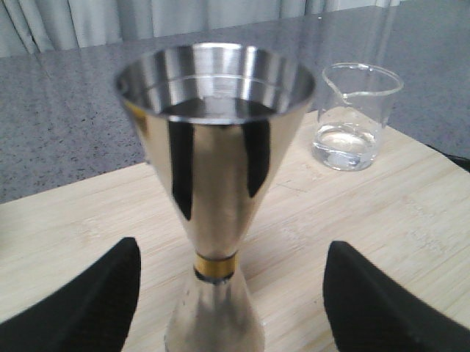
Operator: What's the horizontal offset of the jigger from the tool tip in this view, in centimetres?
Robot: 0.5 cm to the left
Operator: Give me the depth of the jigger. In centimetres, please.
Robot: 10.1 cm
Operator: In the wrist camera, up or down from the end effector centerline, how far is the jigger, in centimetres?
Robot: 5.0 cm up
